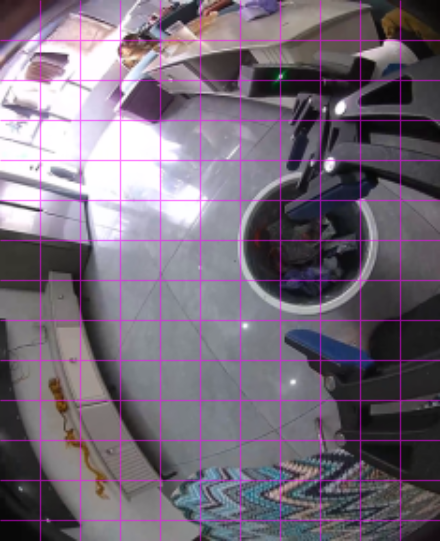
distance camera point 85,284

Around 60.3 inches

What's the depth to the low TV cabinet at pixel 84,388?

Around 34.7 inches

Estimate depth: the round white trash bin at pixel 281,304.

Around 13.0 inches

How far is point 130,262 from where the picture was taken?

Around 42.4 inches

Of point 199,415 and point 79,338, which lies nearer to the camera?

Point 199,415

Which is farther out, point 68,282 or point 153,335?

Point 68,282

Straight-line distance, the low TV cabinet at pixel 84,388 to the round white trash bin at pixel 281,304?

Around 51.9 inches

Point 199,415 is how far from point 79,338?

Around 41.0 inches

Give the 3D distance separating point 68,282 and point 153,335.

Around 45.7 inches

